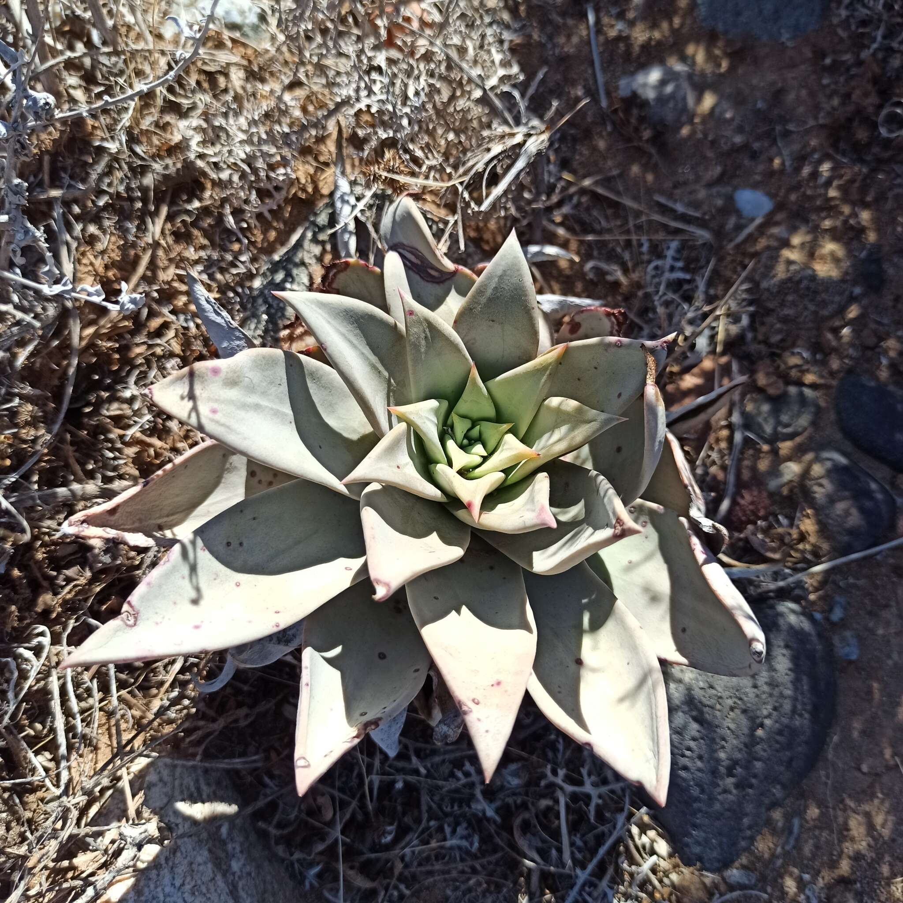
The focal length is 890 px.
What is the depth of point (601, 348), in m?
0.297
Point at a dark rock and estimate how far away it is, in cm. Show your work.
Location: (745, 738)
Edge pixels: (682, 859), (808, 617)
Apparent size = sqrt((808 - 682)**2 + (859 - 617)**2) = 273 px
Physical size ~ 11.3 cm
Distance from the camera = focal length * physical size / apparent size = 890 * 11.3 / 273 = 36.8 cm
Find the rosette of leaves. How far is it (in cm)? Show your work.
Location: (434, 513)
Edge pixels: (152, 399), (753, 616)
Apparent size = sqrt((753 - 152)**2 + (616 - 399)**2) = 639 px
Physical size ~ 21.6 cm
Distance from the camera = focal length * physical size / apparent size = 890 * 21.6 / 639 = 30.1 cm
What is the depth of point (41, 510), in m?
0.330
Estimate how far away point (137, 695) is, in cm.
35.5
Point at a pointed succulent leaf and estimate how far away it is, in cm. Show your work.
Location: (239, 577)
Edge pixels: (66, 664), (359, 515)
Apparent size = sqrt((359 - 66)**2 + (664 - 515)**2) = 329 px
Physical size ~ 10.8 cm
Distance from the camera = focal length * physical size / apparent size = 890 * 10.8 / 329 = 29.2 cm
